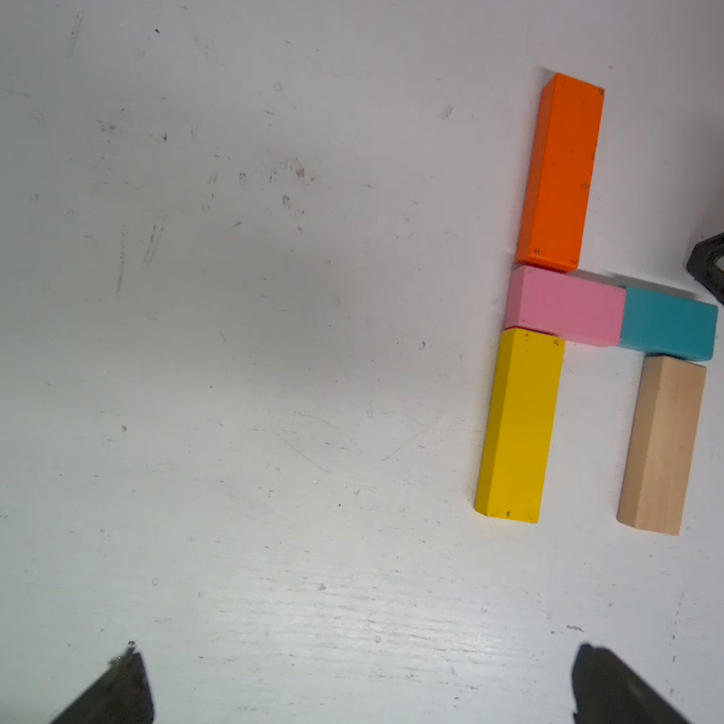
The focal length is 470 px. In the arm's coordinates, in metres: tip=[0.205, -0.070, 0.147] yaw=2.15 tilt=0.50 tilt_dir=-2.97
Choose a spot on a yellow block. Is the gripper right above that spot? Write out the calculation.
Yellow block: pixel (530, 363)
Spot straight below the gripper: (313, 512)
Error right in the image ≈ 0.105 m
Error up in the image ≈ 0.067 m
Image right, in the arm's axes = (cos(yaw), sin(yaw)) = (cos(2.15), sin(2.15)) = (-0.547, 0.837)
Image up, in the arm's axes = (-sin(yaw), cos(yaw)) = (-0.837, -0.547)
Move = error right × image right + error up × image up = 0.105 × (-0.547, 0.837) + 0.067 × (-0.837, -0.547) = (-0.114, 0.051) m
Target = tip + move = (0.205, -0.070) + (-0.114, 0.051) = (0.091, -0.019) m
Length of the move = √((-0.114)² + 0.051²) = 0.125 m
Lined up (within 0.02 m)? 0.125 ≥ 0.02, so no
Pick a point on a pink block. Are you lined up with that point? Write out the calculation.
Pink block: pixel (568, 307)
Spot straight below the gripper: (313, 512)
Error right in the image ≈ 0.125 m
Error up in the image ≈ 0.094 m
Image right, in the arm's axes = (cos(yaw), sin(yaw)) = (cos(2.15), sin(2.15)) = (-0.547, 0.837)
Image up, in the arm's axes = (-sin(yaw), cos(yaw)) = (-0.837, -0.547)
Move = error right × image right + error up × image up = 0.125 × (-0.547, 0.837) + 0.094 × (-0.837, -0.547) = (-0.147, 0.053) m
Target = tip + move = (0.205, -0.070) + (-0.147, 0.053) = (0.058, -0.017) m
Length of the move = √((-0.147)² + 0.053²) = 0.156 m
Lined up (within 0.02 m)? 0.156 ≥ 0.02, so no
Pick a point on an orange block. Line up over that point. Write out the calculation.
Orange block: pixel (572, 101)
Spot straight below the gripper: (313, 512)
Error right in the image ≈ 0.128 m
Error up in the image ≈ 0.190 m
Image right, in the arm's axes = (cos(yaw), sin(yaw)) = (cos(2.15), sin(2.15)) = (-0.547, 0.837)
Image up, in the arm's axes = (-sin(yaw), cos(yaw)) = (-0.837, -0.547)
Move = error right × image right + error up × image up = 0.128 × (-0.547, 0.837) + 0.190 × (-0.837, -0.547) = (-0.229, 0.003) m
Target = tip + move = (0.205, -0.070) + (-0.229, 0.003) = (-0.024, -0.067) m
Length of the move = √((-0.229)² + 0.003²) = 0.229 m
Already lined up (within 0.02 m)? 0.229 ≥ 0.02, so no
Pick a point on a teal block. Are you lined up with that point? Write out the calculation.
Teal block: pixel (667, 324)
Spot straight below the gripper: (313, 512)
Error right in the image ≈ 0.184 m
Error up in the image ≈ 0.088 m
Image right, in the arm's axes = (cos(yaw), sin(yaw)) = (cos(2.15), sin(2.15)) = (-0.547, 0.837)
Image up, in the arm's axes = (-sin(yaw), cos(yaw)) = (-0.837, -0.547)
Move = error right × image right + error up × image up = 0.184 × (-0.547, 0.837) + 0.088 × (-0.837, -0.547) = (-0.174, 0.106) m
Target = tip + move = (0.205, -0.070) + (-0.174, 0.106) = (0.031, 0.036) m
Length of the move = √((-0.174)² + 0.106²) = 0.204 m
Lined up (within 0.02 m)? 0.204 ≥ 0.02, so no
